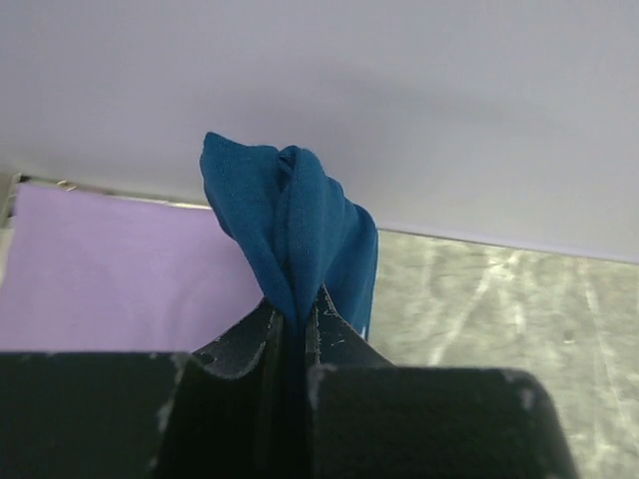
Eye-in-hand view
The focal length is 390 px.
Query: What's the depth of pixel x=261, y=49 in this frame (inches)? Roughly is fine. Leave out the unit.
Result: 7
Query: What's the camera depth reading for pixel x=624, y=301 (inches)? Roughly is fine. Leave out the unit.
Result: 17
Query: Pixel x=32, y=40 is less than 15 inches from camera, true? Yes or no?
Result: Yes.
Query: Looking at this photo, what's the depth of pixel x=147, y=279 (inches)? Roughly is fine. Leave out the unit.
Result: 12
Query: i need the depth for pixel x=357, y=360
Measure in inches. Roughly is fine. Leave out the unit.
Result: 3
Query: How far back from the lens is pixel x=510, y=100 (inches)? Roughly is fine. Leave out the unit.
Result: 8
